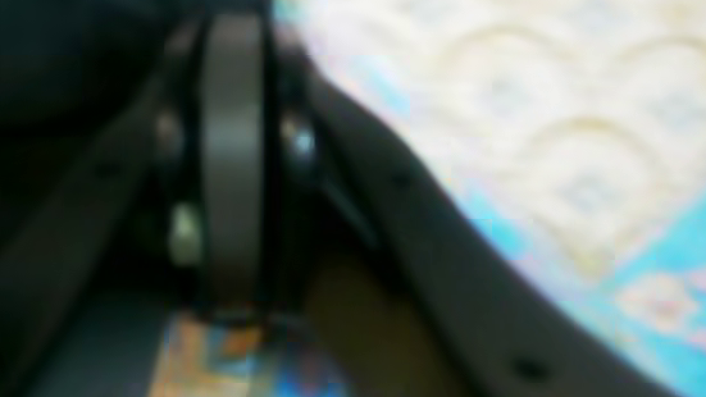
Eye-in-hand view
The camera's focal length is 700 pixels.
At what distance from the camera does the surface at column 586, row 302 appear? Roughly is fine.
7 inches
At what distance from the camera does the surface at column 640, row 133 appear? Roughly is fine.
7 inches
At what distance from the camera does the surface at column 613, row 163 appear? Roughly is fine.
7 inches
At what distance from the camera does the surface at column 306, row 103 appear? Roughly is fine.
4 inches
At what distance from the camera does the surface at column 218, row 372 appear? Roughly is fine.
7 inches
